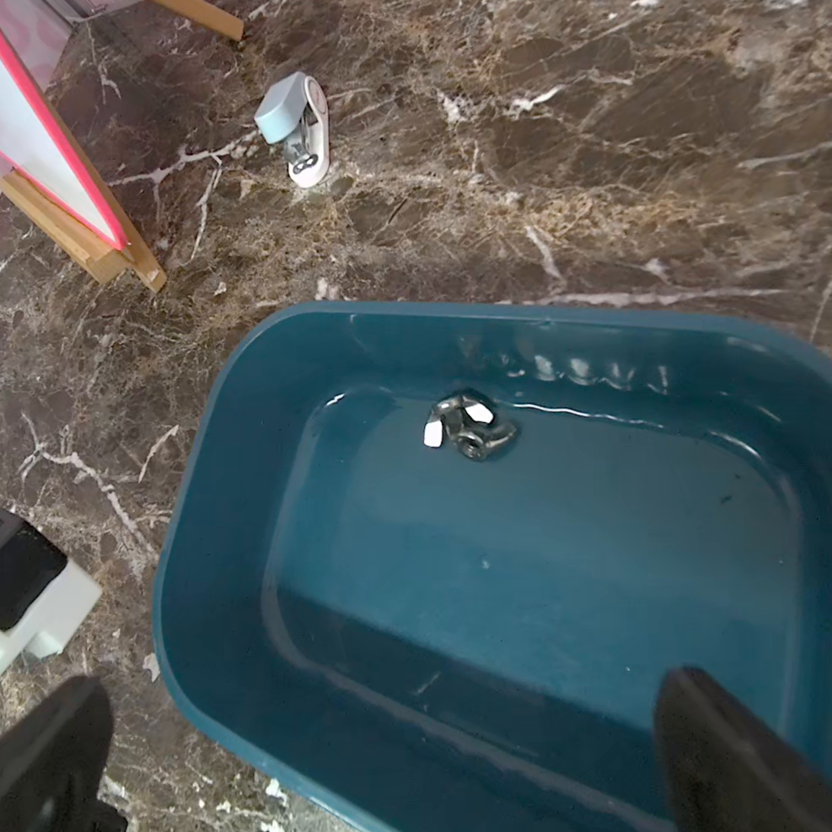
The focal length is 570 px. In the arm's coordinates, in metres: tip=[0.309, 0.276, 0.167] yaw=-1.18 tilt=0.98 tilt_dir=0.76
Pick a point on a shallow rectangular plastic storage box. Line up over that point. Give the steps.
Shallow rectangular plastic storage box: at (426, 621)
Going straight down, the gripper lands at: (563, 684)
Error right in the picture ≈ -0.055 m
Error up in the picture ≈ 0.022 m
Picture right, in the arm's axes = (cos(yaw), sin(yaw)) = (cos(-1.18), sin(-1.18)) = (0.381, -0.925)
Picture up, in the arm's axes = (-sin(yaw), cos(yaw)) = (0.925, 0.381)
Move = error right × picture right + error up × picture up = -0.055 × (0.381, -0.925) + 0.022 × (0.925, 0.381) = (-0.001, 0.059) m
Target = tip + move = (0.309, 0.276) + (-0.001, 0.059) = (0.308, 0.335) m
Distance to move = √((-0.001)² + 0.059²) = 0.059 m
Already lined up (within 0.02 m)? 0.059 ≥ 0.02, so no
